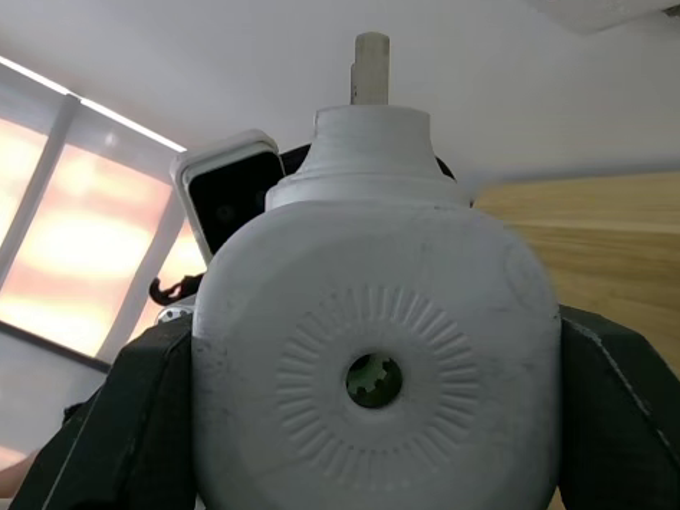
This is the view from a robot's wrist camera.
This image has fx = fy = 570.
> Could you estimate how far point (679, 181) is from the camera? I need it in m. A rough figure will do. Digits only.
0.43
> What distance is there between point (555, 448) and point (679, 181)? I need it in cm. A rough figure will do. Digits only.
42
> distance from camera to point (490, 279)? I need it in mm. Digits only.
85
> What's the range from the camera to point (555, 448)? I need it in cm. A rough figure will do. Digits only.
9
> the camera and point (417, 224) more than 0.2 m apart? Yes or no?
No.
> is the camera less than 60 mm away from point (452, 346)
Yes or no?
No.
